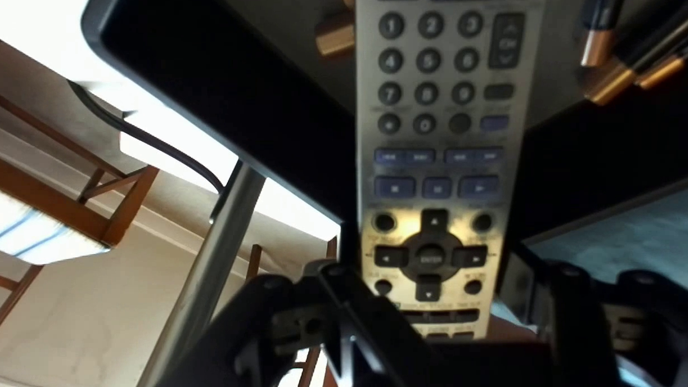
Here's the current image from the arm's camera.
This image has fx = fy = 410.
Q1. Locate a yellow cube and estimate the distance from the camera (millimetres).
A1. No yellow cube in view

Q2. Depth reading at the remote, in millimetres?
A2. ~127 mm

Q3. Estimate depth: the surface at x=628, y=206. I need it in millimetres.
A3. ~128 mm

